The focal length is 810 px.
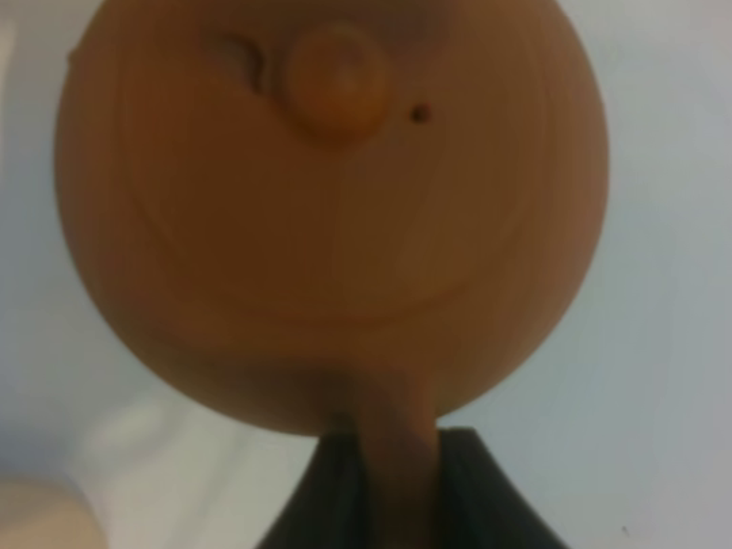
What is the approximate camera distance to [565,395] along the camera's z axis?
12.73 inches

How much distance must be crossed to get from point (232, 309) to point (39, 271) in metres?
0.074

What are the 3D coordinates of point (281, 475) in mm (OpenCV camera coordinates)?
(-33, 78, 319)

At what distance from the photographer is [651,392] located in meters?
0.320

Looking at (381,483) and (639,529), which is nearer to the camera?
(381,483)

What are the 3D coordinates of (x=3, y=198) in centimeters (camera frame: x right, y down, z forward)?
(-7.5, -1.6, 17.0)

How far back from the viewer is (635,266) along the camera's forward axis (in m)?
0.316

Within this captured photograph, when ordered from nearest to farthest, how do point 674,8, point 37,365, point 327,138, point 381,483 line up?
point 381,483, point 327,138, point 37,365, point 674,8

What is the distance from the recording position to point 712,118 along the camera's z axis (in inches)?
12.09

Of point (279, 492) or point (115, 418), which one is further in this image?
point (279, 492)

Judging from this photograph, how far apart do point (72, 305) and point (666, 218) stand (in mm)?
219

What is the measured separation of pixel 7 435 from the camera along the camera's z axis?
191 mm

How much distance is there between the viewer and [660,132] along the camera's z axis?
0.310 meters

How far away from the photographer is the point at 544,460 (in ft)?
1.076

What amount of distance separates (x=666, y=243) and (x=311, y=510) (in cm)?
25.4

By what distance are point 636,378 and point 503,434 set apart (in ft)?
0.183

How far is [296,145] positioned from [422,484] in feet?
0.202

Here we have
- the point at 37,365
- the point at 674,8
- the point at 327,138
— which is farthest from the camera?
the point at 674,8

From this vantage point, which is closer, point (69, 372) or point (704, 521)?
point (69, 372)

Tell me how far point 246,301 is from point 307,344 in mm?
12

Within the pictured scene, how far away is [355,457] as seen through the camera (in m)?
0.106

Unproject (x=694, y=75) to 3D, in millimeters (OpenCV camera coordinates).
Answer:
(123, -74, 307)

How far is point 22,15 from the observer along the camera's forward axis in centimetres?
16.1
